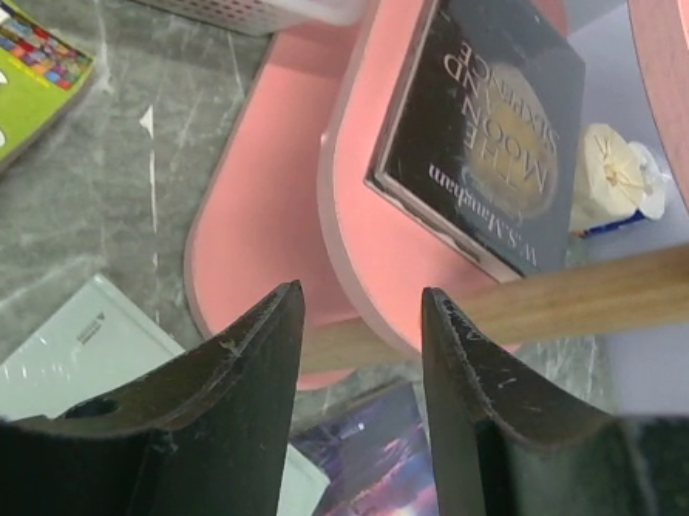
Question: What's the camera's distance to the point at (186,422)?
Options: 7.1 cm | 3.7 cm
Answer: 7.1 cm

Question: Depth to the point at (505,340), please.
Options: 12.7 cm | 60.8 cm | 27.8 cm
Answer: 27.8 cm

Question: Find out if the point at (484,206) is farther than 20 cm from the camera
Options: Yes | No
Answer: Yes

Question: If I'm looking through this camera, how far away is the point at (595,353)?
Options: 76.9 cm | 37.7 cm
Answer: 76.9 cm

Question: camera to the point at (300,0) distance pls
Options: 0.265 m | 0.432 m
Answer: 0.432 m

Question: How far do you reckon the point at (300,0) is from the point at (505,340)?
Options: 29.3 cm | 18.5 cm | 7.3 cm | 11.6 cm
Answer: 29.3 cm

